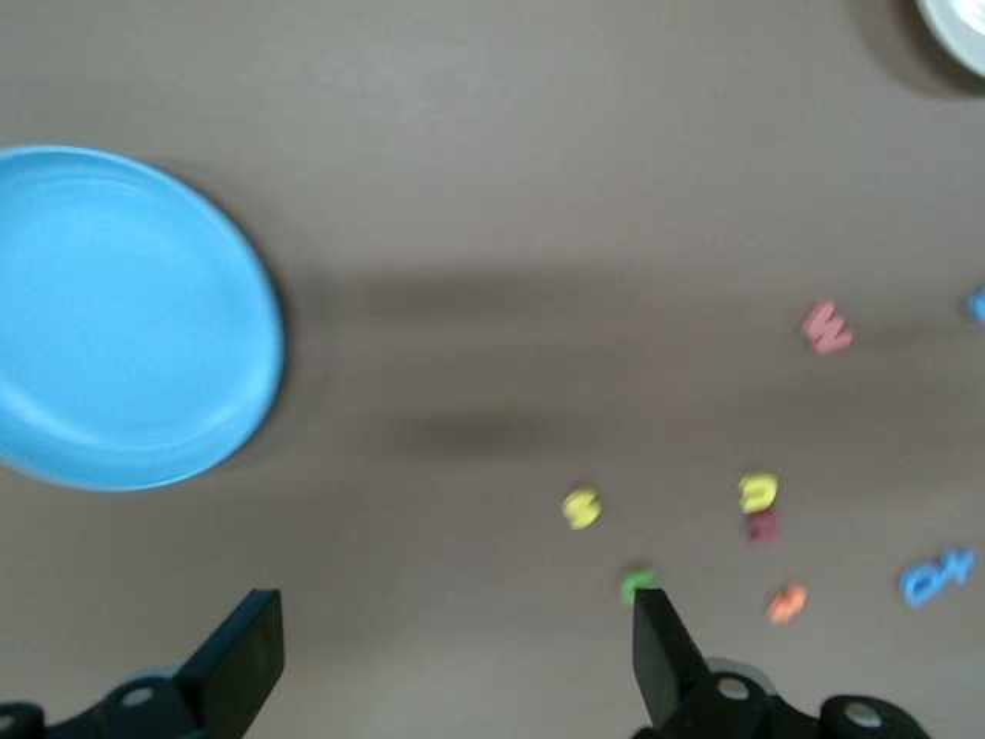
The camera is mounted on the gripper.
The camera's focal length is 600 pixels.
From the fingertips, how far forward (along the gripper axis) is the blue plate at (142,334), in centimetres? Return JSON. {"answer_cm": 19.8}
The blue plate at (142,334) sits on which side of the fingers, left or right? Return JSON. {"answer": "left"}
